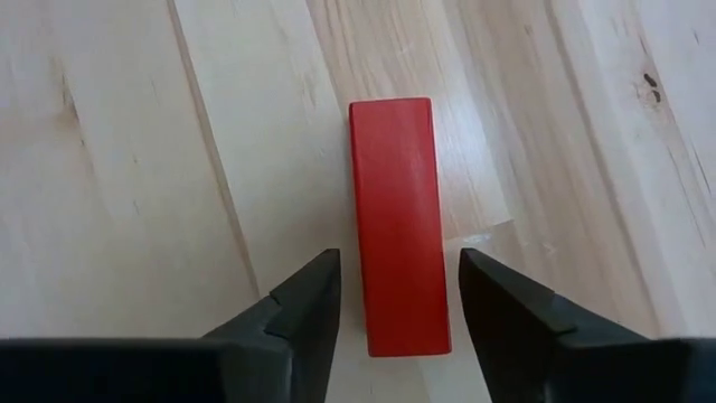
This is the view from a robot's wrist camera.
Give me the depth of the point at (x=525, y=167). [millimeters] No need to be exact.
119
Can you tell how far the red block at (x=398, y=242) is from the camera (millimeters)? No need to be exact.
104
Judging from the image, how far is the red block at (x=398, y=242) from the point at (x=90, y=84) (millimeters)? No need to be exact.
119
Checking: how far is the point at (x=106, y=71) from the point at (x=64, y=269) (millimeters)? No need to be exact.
69
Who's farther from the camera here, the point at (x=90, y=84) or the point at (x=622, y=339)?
point at (x=90, y=84)
